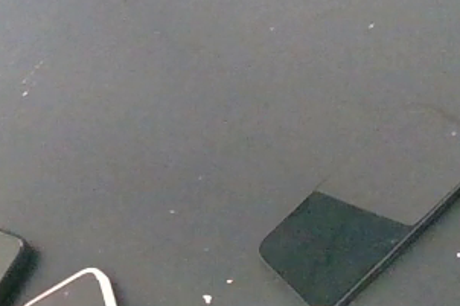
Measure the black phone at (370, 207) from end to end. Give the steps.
Physical span: about 14.7 cm
Edge pixels: (291, 286), (457, 122)
Span in pixels = sqrt((457 - 291)^2 + (286 - 122)^2) = 233 px
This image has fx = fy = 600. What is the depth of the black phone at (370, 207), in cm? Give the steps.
Distance from the camera = focal length * physical span / span in pixels = 600 * 14.7 / 233 = 37.9 cm
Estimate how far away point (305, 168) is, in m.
0.408
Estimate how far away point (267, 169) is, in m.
0.421
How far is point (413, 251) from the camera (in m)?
0.345
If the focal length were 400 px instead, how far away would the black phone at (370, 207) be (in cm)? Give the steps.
Distance from the camera = focal length * physical span / span in pixels = 400 * 14.7 / 233 = 25.2 cm
